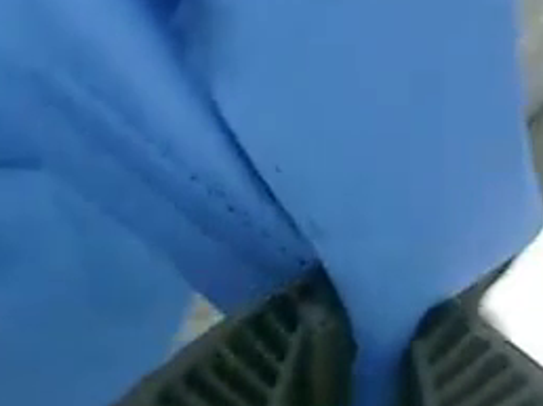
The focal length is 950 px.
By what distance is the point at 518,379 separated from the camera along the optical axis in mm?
108

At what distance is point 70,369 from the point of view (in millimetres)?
244

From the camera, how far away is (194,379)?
0.364 ft

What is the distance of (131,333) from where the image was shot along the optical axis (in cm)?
24.6

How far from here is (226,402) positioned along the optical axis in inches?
4.23

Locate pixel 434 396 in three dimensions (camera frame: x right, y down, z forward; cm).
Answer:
(1.9, 2.2, 10.9)

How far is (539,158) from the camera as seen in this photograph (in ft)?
1.024

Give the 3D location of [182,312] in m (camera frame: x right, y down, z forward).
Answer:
(-0.022, 0.027, 0.248)

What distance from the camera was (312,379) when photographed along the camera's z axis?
12.4 cm

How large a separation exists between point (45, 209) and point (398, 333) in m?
0.130

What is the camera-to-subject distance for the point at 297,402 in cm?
11.8

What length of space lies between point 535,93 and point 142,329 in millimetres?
165
